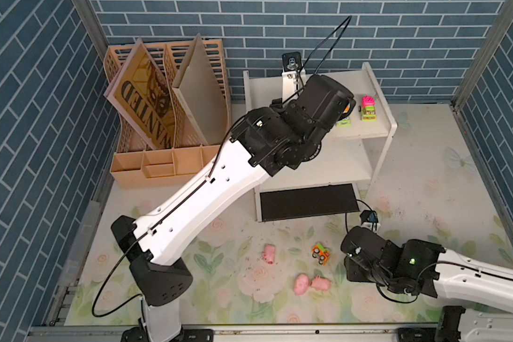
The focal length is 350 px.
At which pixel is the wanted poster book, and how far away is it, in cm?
(140, 89), 94.5 cm
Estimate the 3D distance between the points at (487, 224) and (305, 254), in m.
0.513
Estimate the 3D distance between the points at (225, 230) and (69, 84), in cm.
57.4
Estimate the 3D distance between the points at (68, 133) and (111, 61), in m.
0.237
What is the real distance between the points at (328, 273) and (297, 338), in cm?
16.0
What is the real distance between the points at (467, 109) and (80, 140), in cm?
126.1
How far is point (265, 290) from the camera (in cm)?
83.2
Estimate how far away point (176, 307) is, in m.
0.583
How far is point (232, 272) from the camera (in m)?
0.861
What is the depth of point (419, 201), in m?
0.993
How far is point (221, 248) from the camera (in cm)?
89.9
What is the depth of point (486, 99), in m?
1.128
